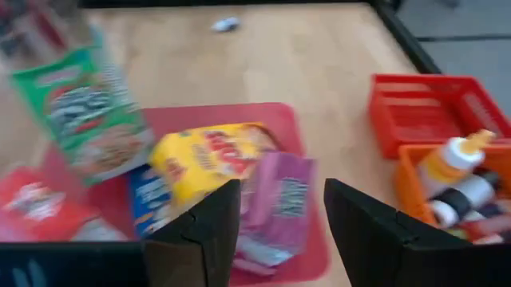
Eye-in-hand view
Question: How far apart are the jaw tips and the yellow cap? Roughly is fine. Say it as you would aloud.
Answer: eight inches

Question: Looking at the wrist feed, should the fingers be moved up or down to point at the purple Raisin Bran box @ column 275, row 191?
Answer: down

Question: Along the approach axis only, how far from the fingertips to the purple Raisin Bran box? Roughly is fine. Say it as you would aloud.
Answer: two inches

